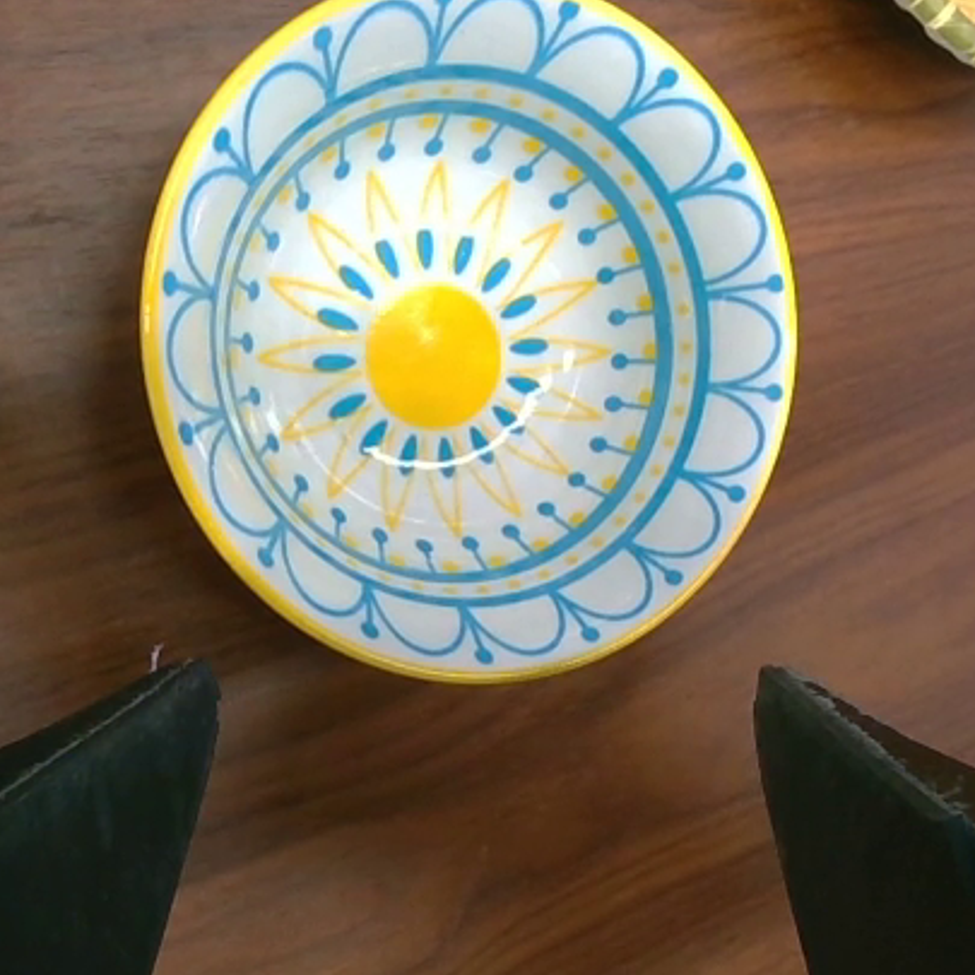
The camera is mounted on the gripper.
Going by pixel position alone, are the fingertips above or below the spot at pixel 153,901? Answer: Above.
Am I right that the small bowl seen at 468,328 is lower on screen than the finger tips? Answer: No.
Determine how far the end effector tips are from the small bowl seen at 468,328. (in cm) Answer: ~8.9 cm.
